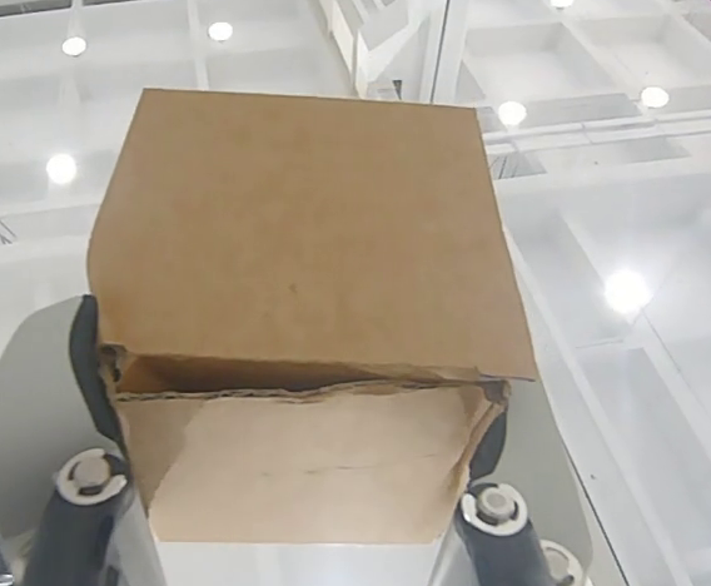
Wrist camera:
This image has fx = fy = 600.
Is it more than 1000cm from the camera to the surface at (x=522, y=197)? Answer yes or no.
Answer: no
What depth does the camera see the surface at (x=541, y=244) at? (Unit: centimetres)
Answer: 775.5cm
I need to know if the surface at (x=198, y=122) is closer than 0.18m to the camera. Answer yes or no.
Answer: yes
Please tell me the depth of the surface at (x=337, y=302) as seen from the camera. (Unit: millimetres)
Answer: 106mm
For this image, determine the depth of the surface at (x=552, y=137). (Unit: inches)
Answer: 316.1in
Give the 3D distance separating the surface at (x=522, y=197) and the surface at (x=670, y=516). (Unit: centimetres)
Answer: 398.1cm
